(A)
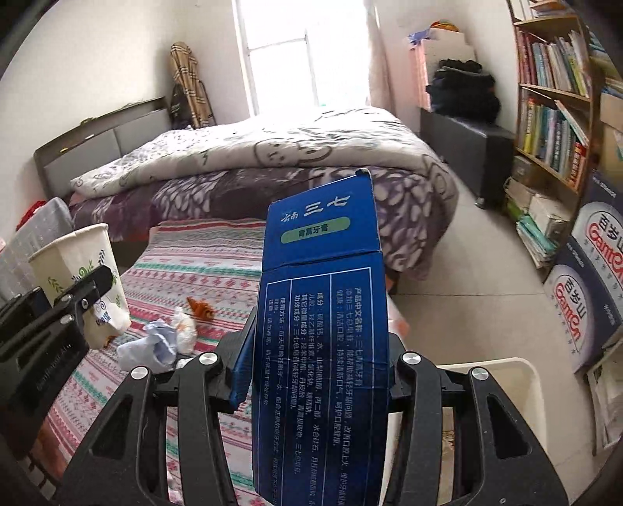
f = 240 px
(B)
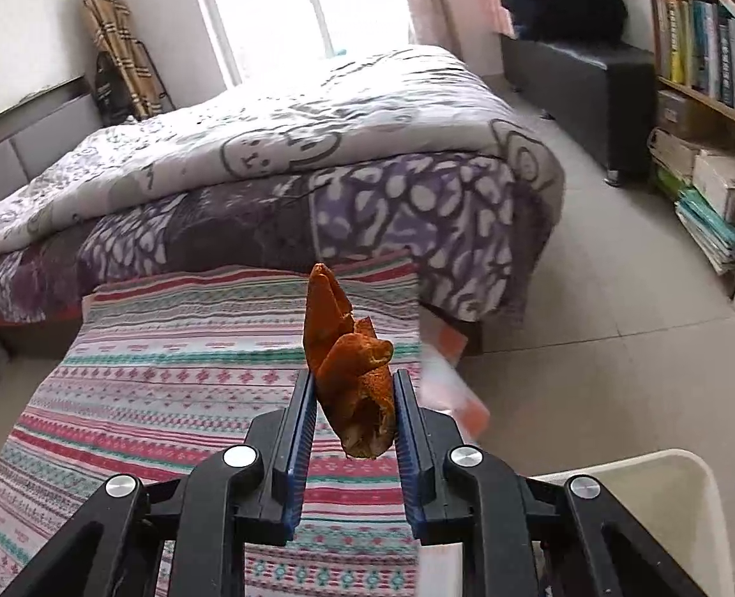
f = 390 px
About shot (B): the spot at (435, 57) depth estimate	113 centimetres
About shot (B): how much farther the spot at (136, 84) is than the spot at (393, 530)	175 centimetres
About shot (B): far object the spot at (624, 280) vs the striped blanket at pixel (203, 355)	The spot at (624, 280)
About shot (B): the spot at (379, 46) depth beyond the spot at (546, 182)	157 centimetres
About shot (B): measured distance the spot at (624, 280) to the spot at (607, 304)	10 centimetres
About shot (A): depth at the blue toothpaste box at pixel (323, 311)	8 centimetres
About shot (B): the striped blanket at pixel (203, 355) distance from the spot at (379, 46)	239 centimetres
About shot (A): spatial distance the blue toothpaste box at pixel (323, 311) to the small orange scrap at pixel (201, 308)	32 centimetres
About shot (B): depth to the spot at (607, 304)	69 centimetres
